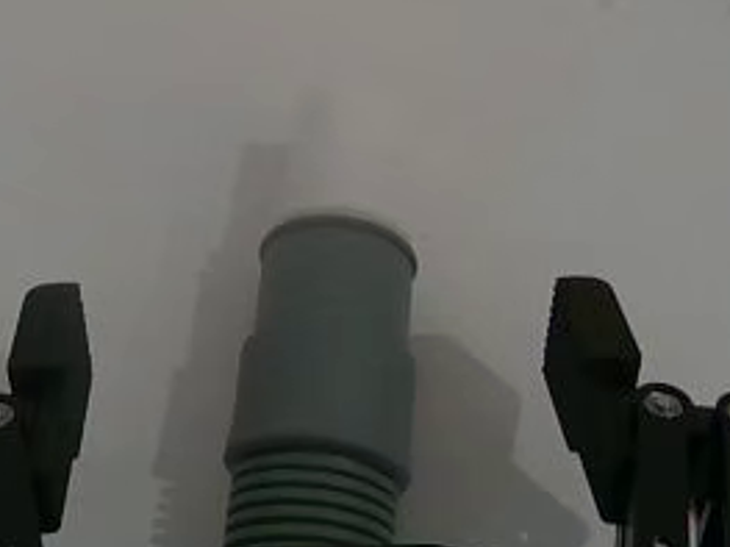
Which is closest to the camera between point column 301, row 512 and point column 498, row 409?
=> That would be point column 301, row 512.
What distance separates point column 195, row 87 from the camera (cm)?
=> 21 centimetres.
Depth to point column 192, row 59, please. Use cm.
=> It's 22 centimetres away.
